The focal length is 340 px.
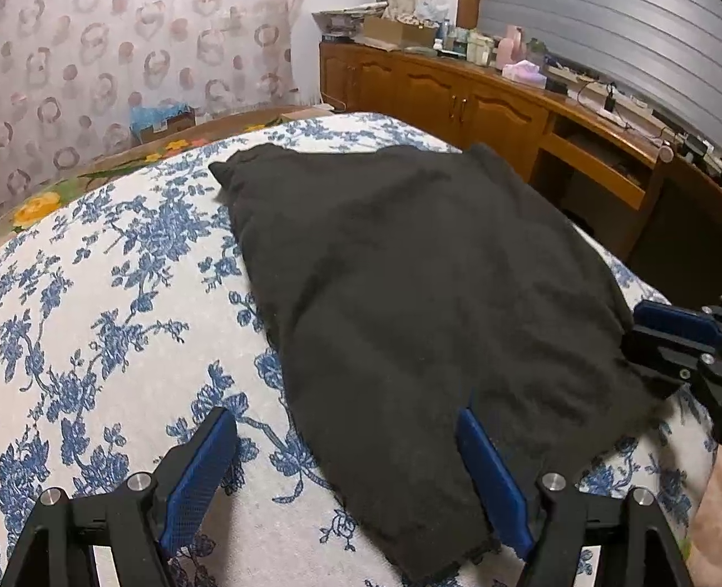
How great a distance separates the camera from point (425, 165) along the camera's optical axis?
0.817 ft

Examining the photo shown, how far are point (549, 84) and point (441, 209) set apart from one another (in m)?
1.429

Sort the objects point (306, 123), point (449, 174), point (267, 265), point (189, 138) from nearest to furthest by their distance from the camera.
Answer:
point (267, 265) → point (449, 174) → point (306, 123) → point (189, 138)

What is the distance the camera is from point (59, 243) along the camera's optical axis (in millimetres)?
200

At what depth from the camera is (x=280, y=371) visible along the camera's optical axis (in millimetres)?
140

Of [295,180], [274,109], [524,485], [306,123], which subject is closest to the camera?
[524,485]

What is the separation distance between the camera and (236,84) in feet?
5.340

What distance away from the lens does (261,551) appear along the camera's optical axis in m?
0.089

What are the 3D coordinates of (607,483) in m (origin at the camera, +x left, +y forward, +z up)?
(-0.113, 0.108, -0.081)

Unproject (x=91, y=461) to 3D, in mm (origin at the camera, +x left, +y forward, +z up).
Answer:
(114, 99, -68)

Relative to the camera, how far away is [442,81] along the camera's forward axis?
4.102 feet

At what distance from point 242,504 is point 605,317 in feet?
0.648

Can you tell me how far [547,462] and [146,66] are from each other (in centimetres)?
210.0

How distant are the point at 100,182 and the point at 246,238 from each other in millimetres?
1112

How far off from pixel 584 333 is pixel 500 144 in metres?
1.258

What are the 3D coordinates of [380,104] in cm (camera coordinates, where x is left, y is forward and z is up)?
(-11.1, 162.2, 99.3)

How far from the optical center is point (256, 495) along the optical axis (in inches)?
4.05

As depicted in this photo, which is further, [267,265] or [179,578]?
[267,265]

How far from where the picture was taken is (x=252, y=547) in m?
0.089

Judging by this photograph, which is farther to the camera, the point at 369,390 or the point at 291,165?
the point at 291,165

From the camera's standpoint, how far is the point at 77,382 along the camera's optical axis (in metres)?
0.124

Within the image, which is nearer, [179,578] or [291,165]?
[179,578]

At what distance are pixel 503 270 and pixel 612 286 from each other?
0.079 metres
